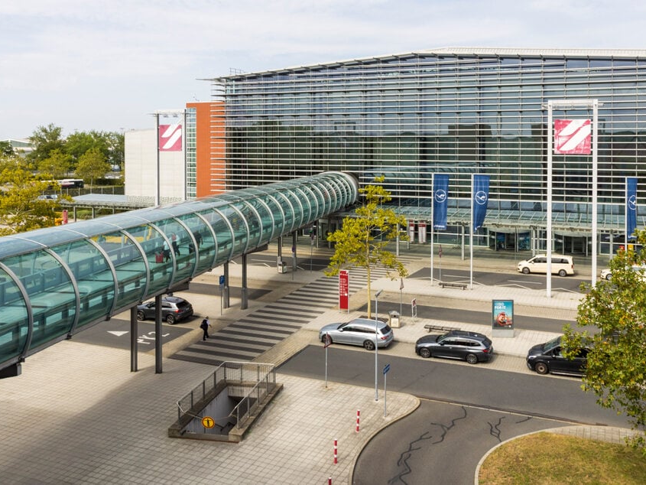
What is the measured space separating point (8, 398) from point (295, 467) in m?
11.3

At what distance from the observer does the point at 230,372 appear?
77.1 feet

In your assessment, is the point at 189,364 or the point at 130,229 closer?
the point at 130,229

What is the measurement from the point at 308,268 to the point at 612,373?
1261 inches

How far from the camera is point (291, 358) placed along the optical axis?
1014 inches

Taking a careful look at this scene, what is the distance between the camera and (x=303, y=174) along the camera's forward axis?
56.9 m

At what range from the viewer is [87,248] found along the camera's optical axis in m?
17.9

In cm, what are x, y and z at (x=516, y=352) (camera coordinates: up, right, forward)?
(-463, 817, 2627)

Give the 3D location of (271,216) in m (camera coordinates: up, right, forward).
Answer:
(1.41, -2.77, 33.37)

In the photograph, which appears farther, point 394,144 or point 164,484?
point 394,144

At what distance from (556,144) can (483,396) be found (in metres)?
16.2

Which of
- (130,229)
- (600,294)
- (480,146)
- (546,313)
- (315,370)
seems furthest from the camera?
(480,146)

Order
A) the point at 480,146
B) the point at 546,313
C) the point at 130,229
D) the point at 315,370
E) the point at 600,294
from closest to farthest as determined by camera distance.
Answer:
the point at 600,294, the point at 130,229, the point at 315,370, the point at 546,313, the point at 480,146

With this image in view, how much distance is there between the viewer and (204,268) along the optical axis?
25.1 meters

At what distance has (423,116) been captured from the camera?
168 ft

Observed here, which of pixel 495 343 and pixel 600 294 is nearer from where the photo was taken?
pixel 600 294

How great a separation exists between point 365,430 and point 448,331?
34.0ft

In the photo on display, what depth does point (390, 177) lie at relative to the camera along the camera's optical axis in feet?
175

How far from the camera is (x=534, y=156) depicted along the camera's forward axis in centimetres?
4763

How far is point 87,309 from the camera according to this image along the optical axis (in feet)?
56.2

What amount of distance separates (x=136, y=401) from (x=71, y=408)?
80.6 inches

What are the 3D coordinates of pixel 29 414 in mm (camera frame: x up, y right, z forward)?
(-5529, -9454, 20307)

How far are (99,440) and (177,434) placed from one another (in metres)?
2.23
